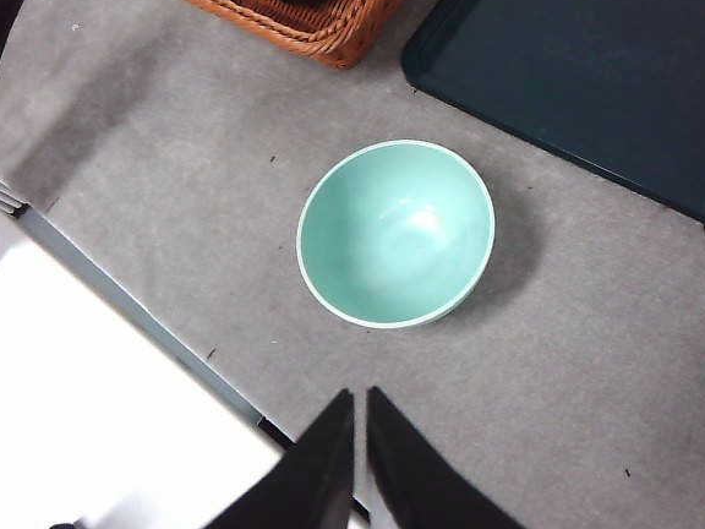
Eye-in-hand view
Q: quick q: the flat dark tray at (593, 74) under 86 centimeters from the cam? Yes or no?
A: Yes
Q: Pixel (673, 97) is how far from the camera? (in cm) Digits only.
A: 35.3
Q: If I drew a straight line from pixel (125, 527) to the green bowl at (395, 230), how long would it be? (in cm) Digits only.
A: 27.0
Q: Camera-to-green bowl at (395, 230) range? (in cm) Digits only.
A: 37.9
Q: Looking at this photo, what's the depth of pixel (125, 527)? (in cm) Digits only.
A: 37.0
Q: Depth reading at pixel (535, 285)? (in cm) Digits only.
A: 34.4
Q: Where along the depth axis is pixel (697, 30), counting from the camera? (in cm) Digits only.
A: 36.3
